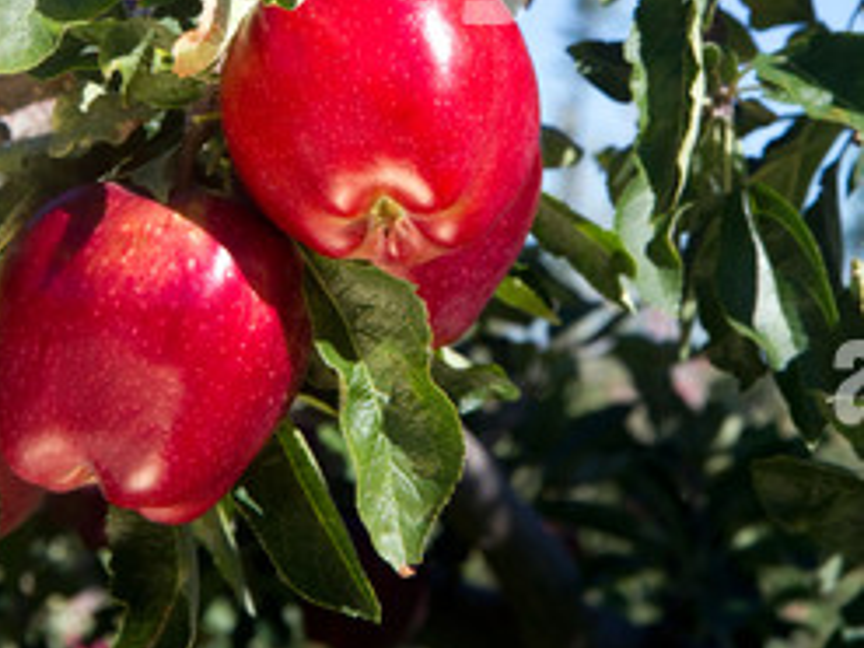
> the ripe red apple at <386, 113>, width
75 millimeters
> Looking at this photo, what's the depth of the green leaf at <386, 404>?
651 millimeters
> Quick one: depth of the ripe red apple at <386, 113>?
648 millimeters
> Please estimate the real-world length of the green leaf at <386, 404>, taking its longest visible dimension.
69 millimeters
